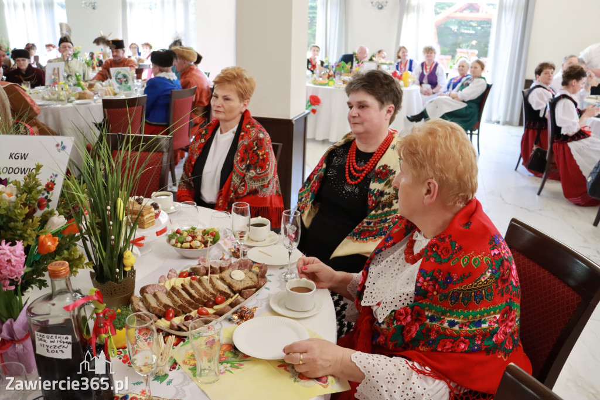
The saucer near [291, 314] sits 1.706 meters from the camera.
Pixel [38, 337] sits 1.321 meters from the camera.
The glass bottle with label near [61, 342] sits 1.314 meters from the camera.
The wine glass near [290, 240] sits 1.896 meters from the camera.
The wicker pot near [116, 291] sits 1.639 meters from the camera.
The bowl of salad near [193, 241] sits 1.994 meters from the camera.
